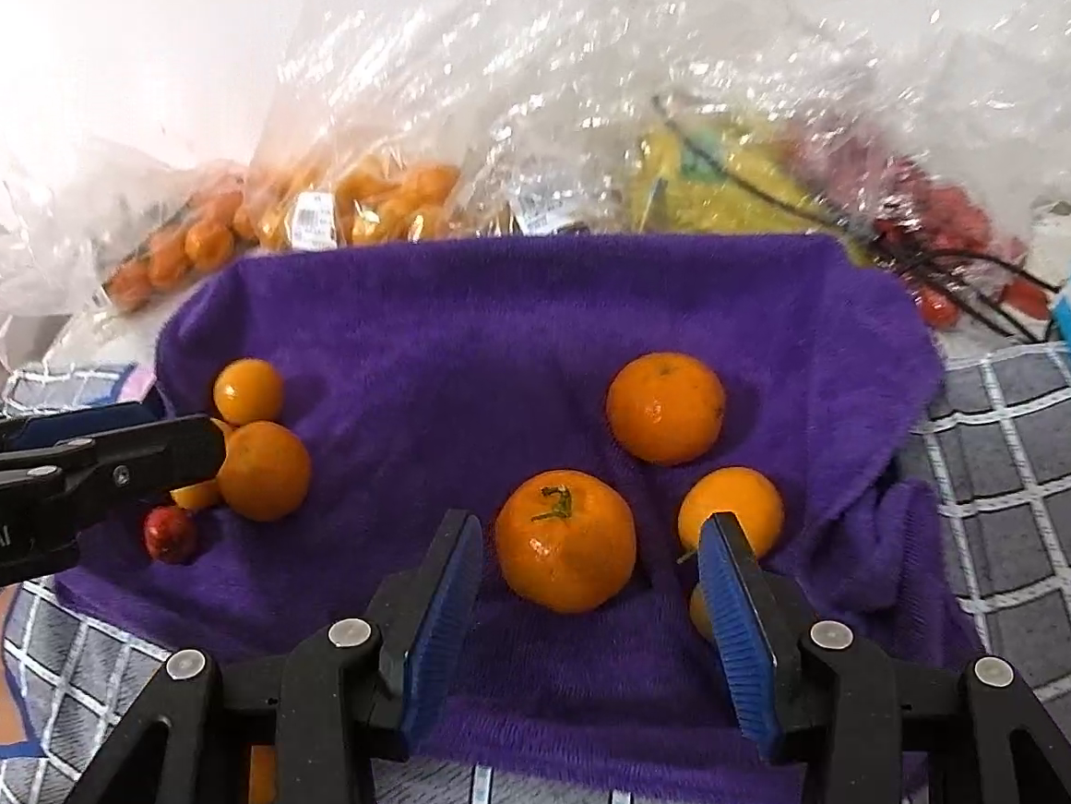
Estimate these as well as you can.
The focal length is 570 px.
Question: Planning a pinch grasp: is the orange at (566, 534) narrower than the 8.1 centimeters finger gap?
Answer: Yes.

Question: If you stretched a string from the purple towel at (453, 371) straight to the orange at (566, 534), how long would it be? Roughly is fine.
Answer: 12 centimeters or so.

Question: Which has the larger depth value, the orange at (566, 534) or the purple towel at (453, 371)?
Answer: I think the purple towel.

